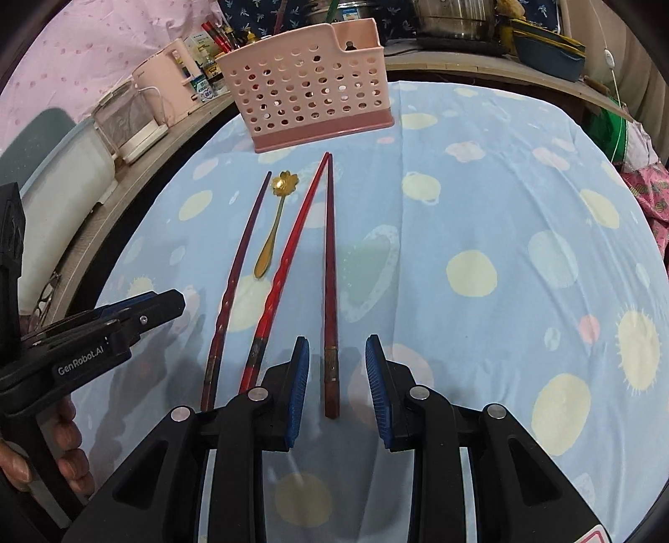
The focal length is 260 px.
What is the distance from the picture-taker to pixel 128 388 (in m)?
0.160

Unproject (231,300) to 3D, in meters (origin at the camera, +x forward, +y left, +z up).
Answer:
(0.180, 0.078, -0.014)

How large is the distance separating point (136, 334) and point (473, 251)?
21.0 cm

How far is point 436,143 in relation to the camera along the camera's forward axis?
0.749 ft

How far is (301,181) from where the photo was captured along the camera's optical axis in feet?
0.776

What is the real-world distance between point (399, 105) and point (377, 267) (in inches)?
11.04

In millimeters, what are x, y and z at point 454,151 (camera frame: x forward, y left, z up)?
(215, -117, 128)

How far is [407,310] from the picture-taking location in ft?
0.476

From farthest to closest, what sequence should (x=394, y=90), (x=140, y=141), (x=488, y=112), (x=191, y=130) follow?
(x=140, y=141), (x=191, y=130), (x=394, y=90), (x=488, y=112)

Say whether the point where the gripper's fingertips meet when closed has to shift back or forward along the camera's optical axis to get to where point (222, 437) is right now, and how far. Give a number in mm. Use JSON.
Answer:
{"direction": "back", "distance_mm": 73}

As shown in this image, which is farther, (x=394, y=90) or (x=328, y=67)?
(x=394, y=90)

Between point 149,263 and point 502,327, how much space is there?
33.0cm

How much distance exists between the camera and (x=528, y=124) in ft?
0.750

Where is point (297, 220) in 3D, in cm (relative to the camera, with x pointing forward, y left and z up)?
(20.5, 3.2, 4.9)

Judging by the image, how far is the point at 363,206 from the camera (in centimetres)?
19.8

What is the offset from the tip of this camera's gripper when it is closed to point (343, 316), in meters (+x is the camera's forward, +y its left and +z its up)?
(0.024, -0.003, 0.015)

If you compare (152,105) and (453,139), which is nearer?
(453,139)

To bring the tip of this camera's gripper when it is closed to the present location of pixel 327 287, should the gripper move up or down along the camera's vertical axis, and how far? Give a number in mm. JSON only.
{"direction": "up", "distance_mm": 32}

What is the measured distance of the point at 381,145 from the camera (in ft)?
0.797

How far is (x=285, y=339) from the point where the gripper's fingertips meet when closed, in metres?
0.041

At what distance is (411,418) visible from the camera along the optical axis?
0.229ft

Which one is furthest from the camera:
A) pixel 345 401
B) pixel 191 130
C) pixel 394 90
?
pixel 191 130

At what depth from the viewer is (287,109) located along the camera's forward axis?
0.250 m

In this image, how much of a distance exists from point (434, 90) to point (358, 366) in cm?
43.5

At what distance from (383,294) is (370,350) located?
2.03 inches

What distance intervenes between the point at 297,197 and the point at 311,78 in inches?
5.68
